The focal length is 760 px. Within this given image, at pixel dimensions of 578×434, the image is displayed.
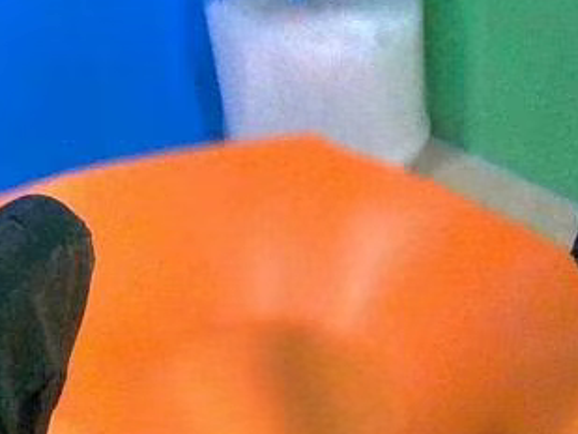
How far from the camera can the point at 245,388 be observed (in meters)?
0.26

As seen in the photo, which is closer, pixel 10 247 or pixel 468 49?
pixel 10 247

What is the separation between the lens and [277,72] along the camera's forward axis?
34.2 centimetres

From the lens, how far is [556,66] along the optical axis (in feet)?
1.07

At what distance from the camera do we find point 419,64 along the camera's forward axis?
1.178ft

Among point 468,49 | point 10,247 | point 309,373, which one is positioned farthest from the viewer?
point 468,49

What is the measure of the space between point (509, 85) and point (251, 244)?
153 millimetres

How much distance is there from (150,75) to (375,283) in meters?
0.20

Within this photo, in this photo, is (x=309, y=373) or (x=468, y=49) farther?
(x=468, y=49)

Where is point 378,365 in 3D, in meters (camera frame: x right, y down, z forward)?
(0.030, 0.050, 0.257)

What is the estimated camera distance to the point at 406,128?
365 mm

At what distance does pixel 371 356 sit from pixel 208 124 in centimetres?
21.1

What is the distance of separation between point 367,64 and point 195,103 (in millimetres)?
122

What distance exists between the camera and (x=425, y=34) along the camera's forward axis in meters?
0.39

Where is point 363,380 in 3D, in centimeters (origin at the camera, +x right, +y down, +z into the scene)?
(2.5, 5.4, 25.5)

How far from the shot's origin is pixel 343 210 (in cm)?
29.0

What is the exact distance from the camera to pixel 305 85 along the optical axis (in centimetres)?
34.1

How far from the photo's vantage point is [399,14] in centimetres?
33.6

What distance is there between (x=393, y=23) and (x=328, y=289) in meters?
0.13

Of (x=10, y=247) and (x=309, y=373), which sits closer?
(x=10, y=247)

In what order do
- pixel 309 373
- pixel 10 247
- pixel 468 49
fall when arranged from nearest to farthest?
1. pixel 10 247
2. pixel 309 373
3. pixel 468 49

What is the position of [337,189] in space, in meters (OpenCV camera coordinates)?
(0.019, -0.011, 0.294)
